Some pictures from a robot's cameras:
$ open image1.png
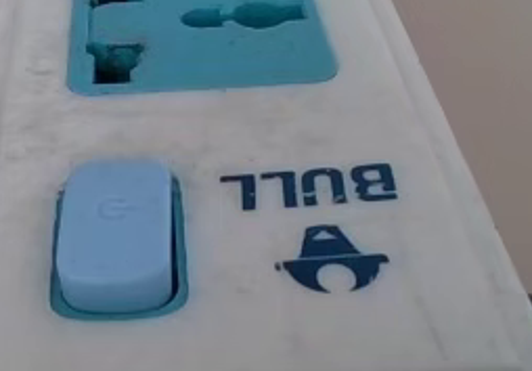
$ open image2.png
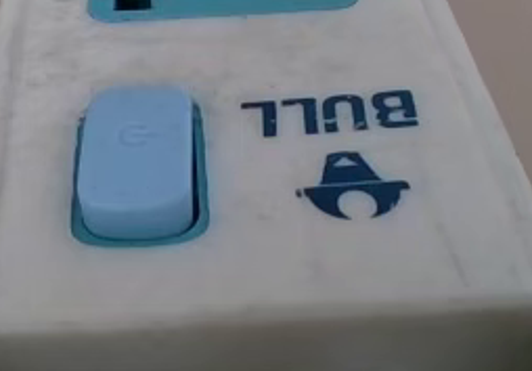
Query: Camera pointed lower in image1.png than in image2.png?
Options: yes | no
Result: no
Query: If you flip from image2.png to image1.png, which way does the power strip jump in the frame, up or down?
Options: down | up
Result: down
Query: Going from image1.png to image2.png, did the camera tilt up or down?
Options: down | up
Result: down
